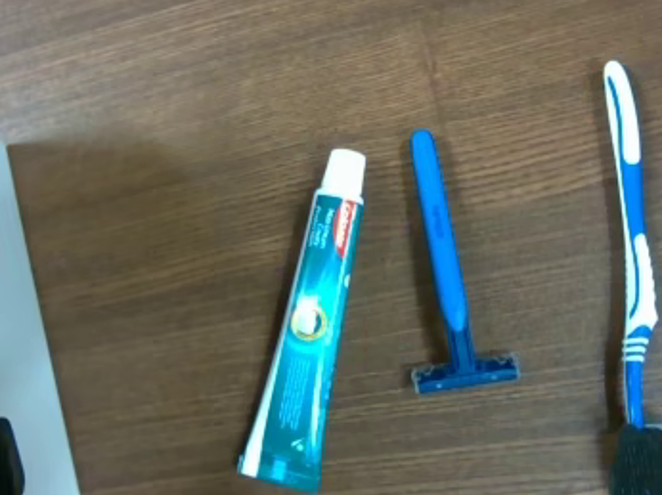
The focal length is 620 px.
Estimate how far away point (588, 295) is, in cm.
25.9
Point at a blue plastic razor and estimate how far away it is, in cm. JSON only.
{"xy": [471, 371], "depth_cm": 24.7}
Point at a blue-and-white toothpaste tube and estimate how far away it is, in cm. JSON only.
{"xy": [280, 459], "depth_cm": 25.6}
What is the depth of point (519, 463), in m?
0.248
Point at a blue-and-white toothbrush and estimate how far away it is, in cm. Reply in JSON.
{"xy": [618, 96], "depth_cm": 26.6}
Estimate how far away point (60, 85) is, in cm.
33.1
